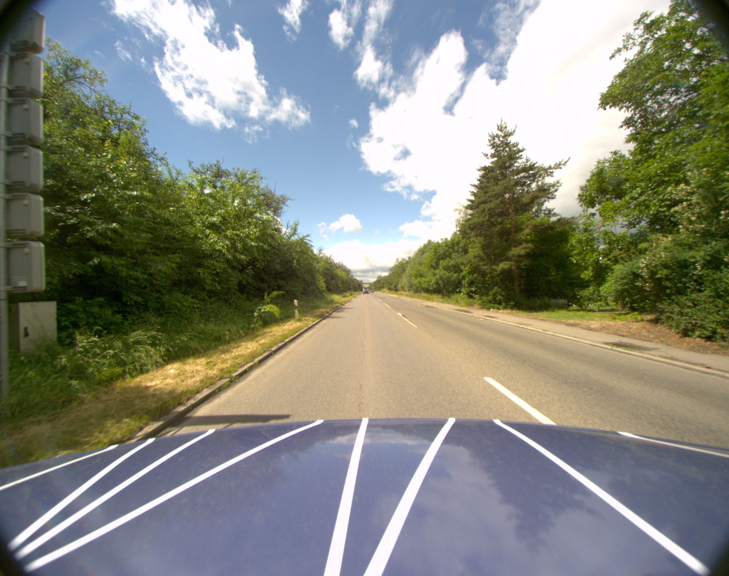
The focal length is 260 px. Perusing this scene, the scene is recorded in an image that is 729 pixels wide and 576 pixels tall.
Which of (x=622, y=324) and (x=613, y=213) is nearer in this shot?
(x=622, y=324)

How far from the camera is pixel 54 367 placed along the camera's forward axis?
448cm

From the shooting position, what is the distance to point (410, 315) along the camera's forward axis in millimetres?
15398

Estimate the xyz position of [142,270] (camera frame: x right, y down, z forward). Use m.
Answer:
(-7.36, -0.67, 8.43)

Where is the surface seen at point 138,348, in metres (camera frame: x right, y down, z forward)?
(-5.06, 1.27, 5.70)

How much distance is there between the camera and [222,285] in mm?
11927

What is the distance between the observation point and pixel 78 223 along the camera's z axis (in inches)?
219

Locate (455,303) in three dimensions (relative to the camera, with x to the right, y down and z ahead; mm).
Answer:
(8424, 1230, 24150)

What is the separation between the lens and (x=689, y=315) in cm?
665

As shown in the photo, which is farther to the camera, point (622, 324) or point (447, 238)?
point (447, 238)

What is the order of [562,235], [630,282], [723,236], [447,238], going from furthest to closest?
1. [447,238]
2. [562,235]
3. [630,282]
4. [723,236]

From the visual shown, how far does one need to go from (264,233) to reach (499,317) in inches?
534

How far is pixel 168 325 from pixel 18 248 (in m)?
5.96

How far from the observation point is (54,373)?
4.06 m

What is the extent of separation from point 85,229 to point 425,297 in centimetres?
3464

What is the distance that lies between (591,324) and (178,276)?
17140 millimetres

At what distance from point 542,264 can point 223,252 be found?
20.9 metres

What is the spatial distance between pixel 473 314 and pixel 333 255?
38.7 meters

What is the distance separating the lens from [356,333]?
9539mm

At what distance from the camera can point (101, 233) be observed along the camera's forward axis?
5.73m

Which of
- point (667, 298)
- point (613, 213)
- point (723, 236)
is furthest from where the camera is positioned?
point (613, 213)

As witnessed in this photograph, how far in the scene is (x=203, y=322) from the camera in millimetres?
10087

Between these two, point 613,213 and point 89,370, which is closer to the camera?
point 89,370
